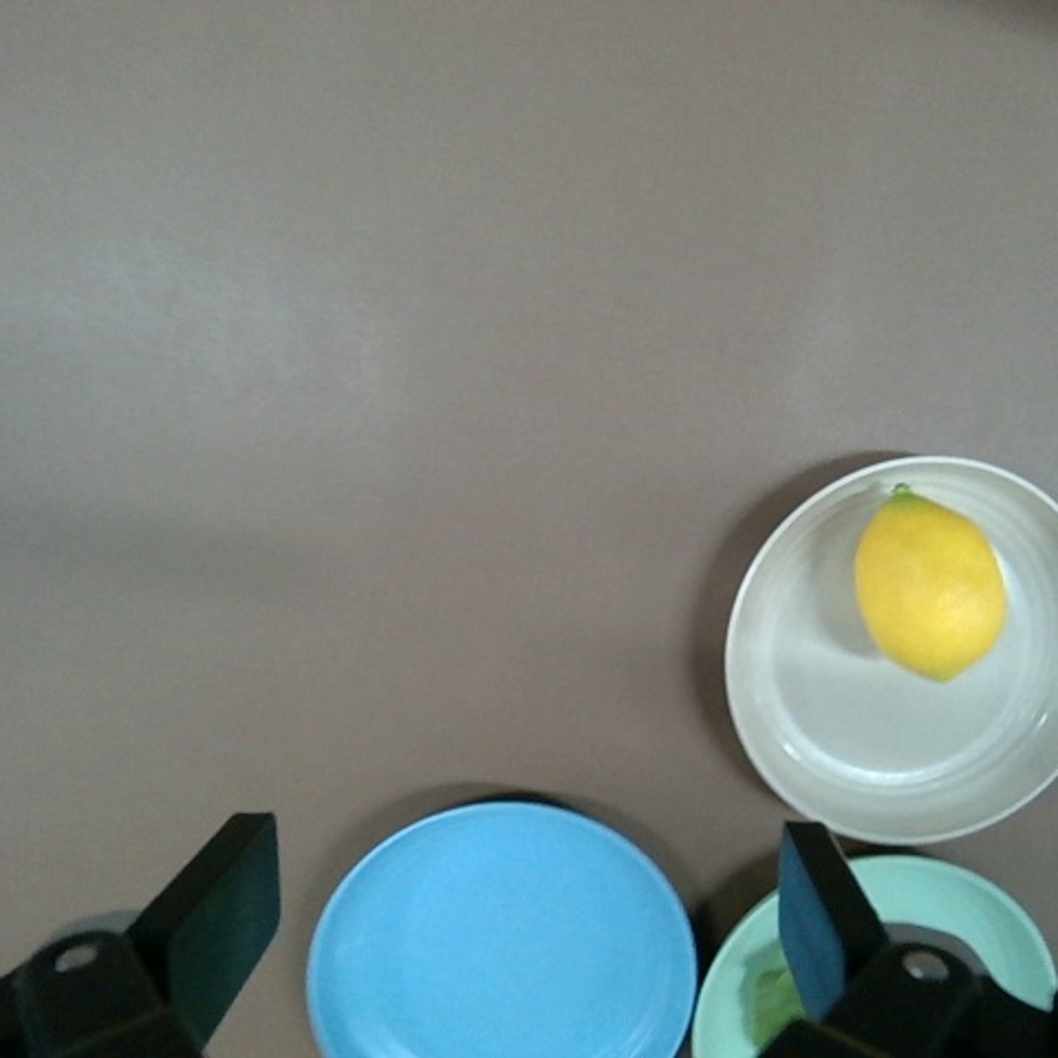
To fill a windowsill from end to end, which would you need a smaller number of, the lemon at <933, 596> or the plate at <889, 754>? the plate
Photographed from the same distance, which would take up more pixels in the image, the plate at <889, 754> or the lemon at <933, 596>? the plate
